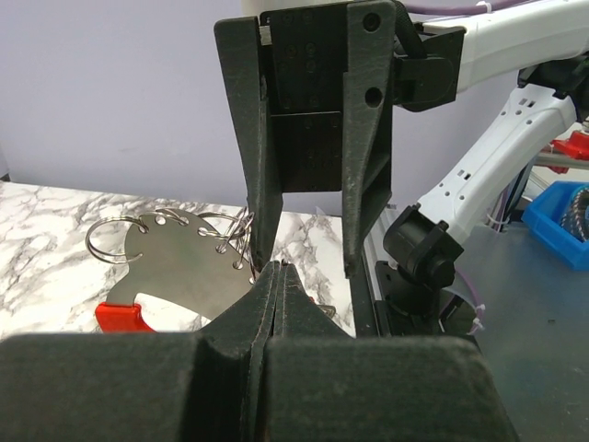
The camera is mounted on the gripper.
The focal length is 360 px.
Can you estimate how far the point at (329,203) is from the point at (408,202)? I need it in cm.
~16.9 cm.
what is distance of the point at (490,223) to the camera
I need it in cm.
~75.1 cm.
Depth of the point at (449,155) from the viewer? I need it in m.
~0.719 m.
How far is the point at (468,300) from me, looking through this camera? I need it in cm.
~54.9 cm.
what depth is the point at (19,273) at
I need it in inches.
~19.9 in.
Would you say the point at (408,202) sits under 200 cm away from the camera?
Yep.
